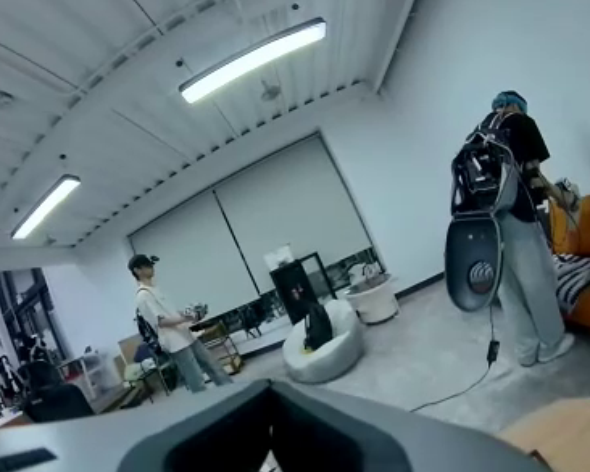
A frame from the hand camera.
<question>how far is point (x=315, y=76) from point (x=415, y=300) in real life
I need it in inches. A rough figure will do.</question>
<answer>105 inches</answer>
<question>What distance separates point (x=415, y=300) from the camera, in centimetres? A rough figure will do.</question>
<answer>252 centimetres</answer>
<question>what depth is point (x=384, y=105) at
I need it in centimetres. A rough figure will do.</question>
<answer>294 centimetres</answer>
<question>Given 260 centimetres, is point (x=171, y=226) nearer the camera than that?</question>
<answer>no</answer>
